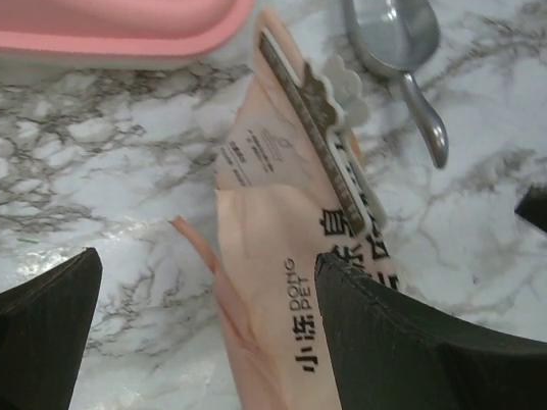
Question: Which way, left or right, is the wrong direction to pan the camera to centre the salmon-pink litter box at (44, 11)?
Answer: Right

Question: If this photo were rotated 90 degrees clockwise, would the salmon-pink litter box at (44, 11) end up nearer the bottom or top?
Answer: Top

